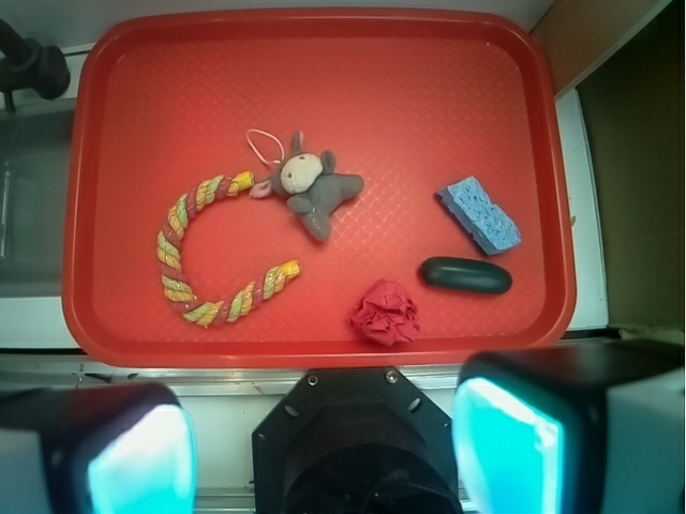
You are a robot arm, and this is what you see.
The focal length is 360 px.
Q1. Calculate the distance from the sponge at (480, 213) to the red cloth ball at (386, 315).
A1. My estimate is 11.8 centimeters.

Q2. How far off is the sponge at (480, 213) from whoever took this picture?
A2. About 28.7 centimeters from the camera.

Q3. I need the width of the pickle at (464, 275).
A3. About 2.7 centimeters, judging by the image.

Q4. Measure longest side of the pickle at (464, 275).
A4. Maybe 7.6 centimeters.

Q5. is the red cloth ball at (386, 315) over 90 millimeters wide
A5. no

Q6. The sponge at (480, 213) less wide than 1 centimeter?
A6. no

